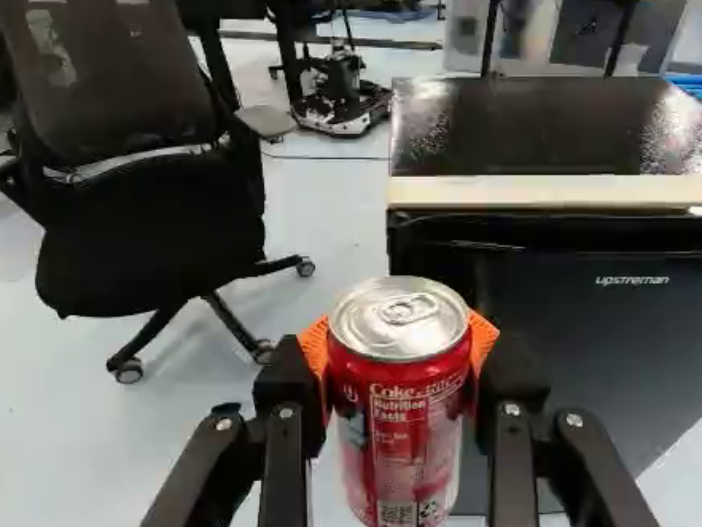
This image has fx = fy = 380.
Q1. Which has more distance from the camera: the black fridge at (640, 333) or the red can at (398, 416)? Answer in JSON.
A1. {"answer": "black fridge"}

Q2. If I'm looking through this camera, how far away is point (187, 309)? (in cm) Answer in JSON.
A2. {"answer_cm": 139.0}

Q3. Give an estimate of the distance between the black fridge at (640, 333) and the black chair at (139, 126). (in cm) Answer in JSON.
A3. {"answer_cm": 110.1}

